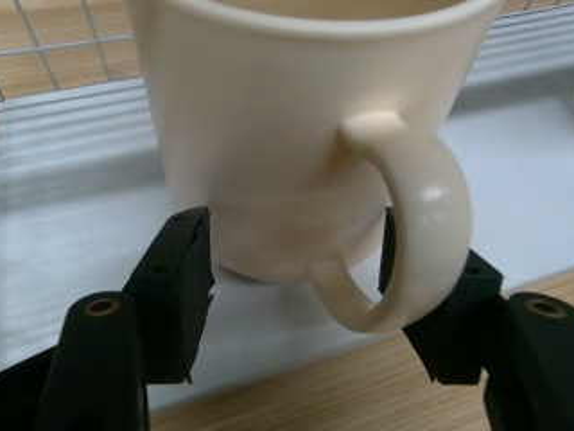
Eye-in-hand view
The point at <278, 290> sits 13.3cm from the camera.
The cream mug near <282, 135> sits 7.0cm from the camera.
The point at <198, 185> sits 9.1cm from the camera.
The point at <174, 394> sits 11.5cm from the camera.
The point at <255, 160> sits 7.6cm from the camera.
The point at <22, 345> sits 11.5cm from the camera.
